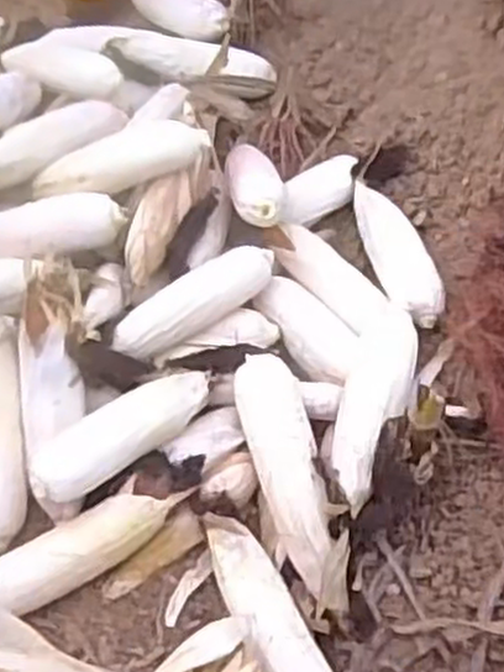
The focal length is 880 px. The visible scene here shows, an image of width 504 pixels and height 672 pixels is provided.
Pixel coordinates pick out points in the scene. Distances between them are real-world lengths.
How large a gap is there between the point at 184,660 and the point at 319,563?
0.478 ft

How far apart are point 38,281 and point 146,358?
0.411 feet

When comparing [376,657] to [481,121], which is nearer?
[376,657]

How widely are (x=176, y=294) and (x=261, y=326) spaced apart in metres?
0.101

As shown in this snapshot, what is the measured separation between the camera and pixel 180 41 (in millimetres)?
1156

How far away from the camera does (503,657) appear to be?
74.4 centimetres

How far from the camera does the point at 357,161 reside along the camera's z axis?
1.018 meters

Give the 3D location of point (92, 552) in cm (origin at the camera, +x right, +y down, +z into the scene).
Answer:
(-14.3, 19.5, 78.8)

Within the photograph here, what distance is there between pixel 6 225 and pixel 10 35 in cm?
37.4

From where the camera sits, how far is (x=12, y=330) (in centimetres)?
86.3

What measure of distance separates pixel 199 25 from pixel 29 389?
1.927ft

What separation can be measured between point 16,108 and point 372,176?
42.6cm

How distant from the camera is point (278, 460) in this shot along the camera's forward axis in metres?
0.801

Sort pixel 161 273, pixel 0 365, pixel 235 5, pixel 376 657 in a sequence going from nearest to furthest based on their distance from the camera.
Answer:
pixel 376 657, pixel 0 365, pixel 161 273, pixel 235 5

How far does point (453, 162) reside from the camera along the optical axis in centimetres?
102.4

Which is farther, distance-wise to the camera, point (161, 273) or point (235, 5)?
point (235, 5)

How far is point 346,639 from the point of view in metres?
0.780

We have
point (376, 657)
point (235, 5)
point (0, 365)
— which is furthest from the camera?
point (235, 5)

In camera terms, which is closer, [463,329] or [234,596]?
[234,596]

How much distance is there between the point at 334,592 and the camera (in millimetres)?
770

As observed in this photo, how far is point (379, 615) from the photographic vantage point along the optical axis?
792 millimetres

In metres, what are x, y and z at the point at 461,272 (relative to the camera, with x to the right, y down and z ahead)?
(0.223, -0.067, 0.929)

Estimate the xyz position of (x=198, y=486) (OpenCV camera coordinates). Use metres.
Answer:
(-0.050, 0.141, 0.820)
